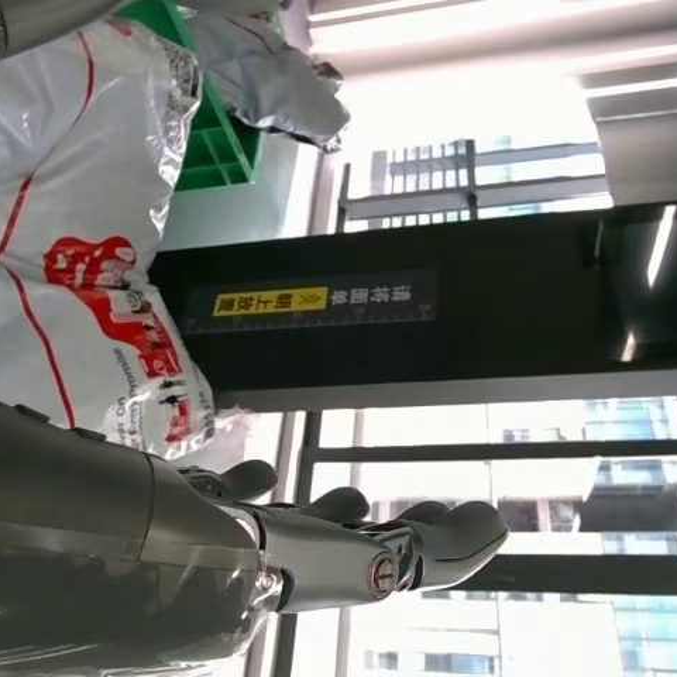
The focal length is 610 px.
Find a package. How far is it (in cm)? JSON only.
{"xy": [268, 83], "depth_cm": 65.7}
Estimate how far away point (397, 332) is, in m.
0.441
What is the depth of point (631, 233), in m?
0.441
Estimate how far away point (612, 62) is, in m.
3.898
